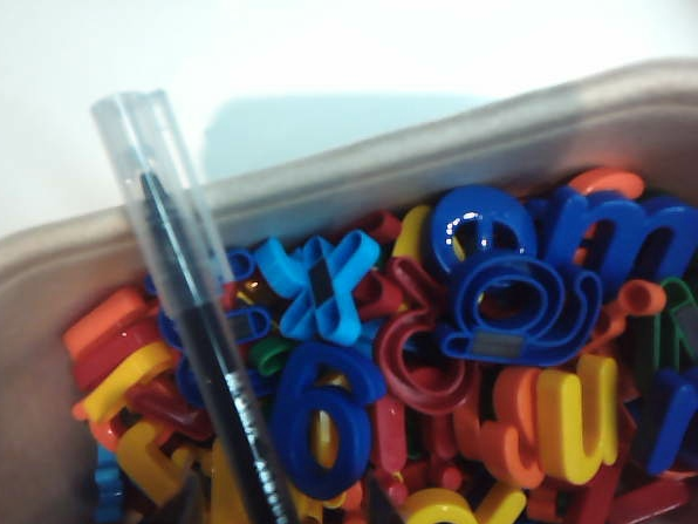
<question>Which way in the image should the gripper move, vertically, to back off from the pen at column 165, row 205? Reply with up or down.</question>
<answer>Down</answer>
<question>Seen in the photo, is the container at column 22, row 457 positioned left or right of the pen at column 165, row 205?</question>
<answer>Left</answer>
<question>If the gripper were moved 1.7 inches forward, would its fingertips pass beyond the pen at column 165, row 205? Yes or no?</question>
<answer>Yes</answer>
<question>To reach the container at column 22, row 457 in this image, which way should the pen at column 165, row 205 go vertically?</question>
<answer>Down</answer>
